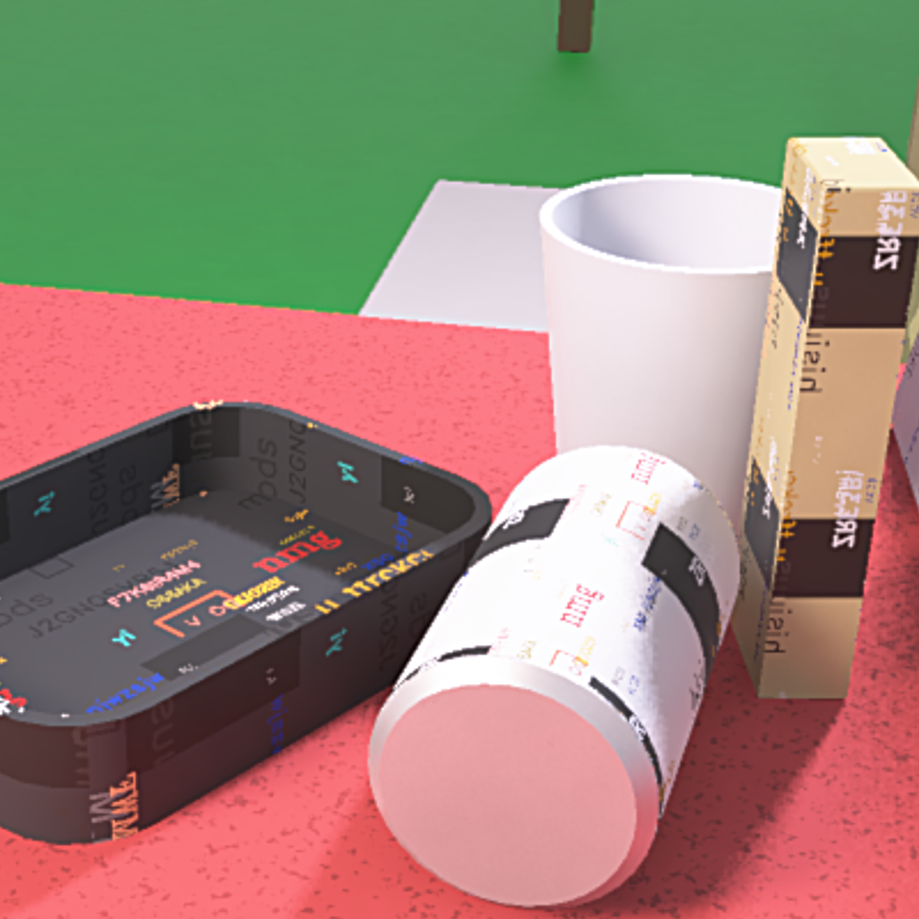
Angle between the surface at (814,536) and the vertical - 0 degrees
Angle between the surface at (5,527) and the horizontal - 90 degrees
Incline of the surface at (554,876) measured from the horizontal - 90 degrees
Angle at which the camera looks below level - 25 degrees
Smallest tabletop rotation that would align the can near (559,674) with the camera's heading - 15 degrees
